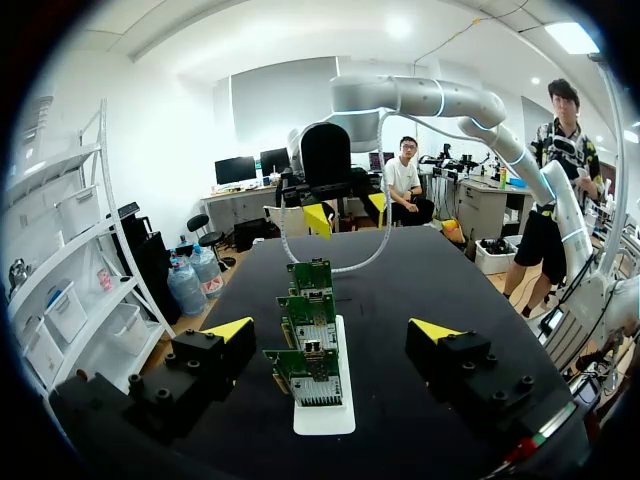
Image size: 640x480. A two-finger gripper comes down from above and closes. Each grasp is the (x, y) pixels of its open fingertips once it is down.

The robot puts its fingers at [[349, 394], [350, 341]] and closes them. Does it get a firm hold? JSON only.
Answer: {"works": false, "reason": "misses"}

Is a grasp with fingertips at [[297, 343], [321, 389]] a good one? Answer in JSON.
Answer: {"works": true}

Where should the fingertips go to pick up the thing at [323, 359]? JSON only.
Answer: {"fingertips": [[258, 362], [350, 358]]}

